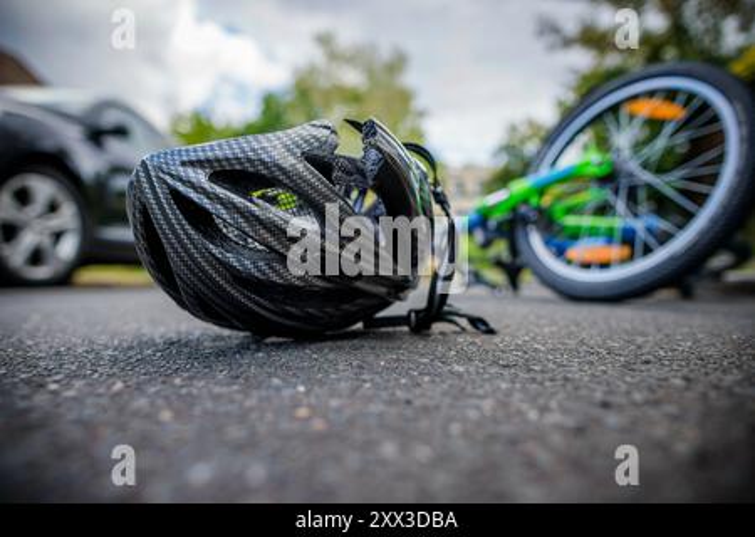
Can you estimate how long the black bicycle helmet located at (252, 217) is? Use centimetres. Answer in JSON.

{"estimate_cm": 23.0}

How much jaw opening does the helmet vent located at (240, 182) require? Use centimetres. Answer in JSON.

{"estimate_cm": 2.1}

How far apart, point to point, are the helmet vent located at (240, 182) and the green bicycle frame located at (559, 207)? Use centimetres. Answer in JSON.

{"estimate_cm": 64.2}

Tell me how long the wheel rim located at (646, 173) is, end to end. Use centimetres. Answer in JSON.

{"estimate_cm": 37.7}

